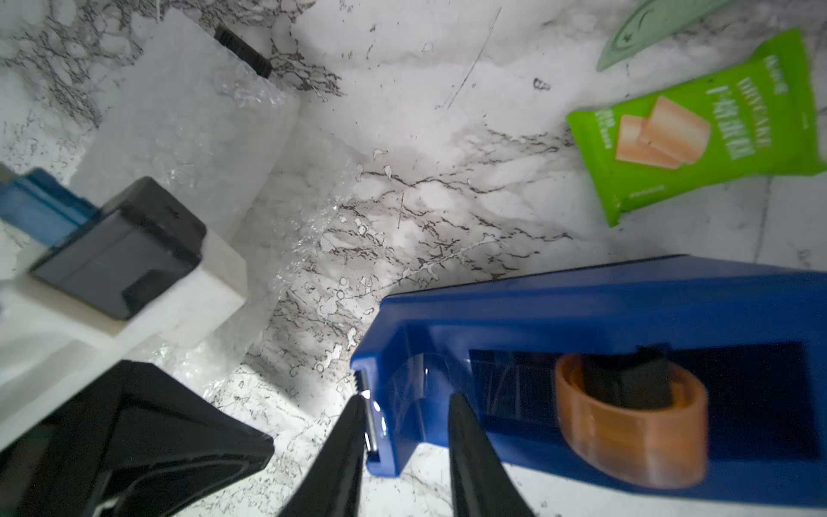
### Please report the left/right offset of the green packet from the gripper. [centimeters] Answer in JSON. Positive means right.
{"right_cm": 13}

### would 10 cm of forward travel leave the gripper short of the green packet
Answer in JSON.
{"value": false}

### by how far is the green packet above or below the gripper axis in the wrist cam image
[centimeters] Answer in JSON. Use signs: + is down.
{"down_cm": -8}

